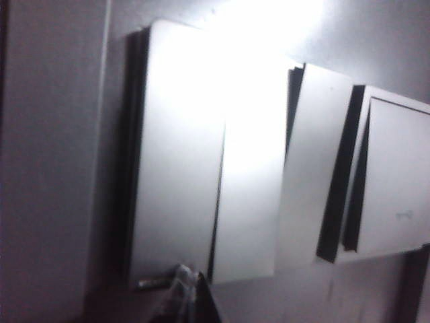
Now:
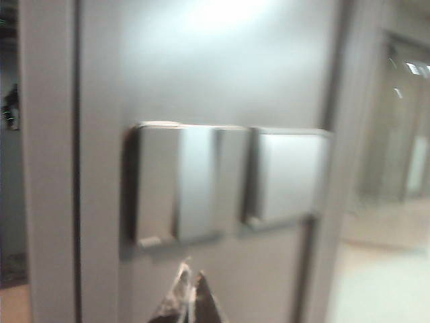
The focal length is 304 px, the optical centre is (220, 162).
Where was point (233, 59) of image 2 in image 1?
out of view
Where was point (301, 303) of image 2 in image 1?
out of view
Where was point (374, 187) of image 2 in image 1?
hidden
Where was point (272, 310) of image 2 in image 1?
out of view
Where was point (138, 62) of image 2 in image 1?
out of view
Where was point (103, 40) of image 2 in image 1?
out of view
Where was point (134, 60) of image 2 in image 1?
out of view
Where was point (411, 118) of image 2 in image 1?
out of view
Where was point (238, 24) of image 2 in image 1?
out of view
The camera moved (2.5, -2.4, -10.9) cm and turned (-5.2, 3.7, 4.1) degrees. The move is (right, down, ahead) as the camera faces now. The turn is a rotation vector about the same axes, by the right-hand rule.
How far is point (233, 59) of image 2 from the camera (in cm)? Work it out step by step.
In image 1: out of view, so can't triangulate
Depth by eye ≈ 23.9 cm
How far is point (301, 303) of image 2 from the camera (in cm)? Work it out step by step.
In image 1: out of view, so can't triangulate
Depth by eye ≈ 38.2 cm
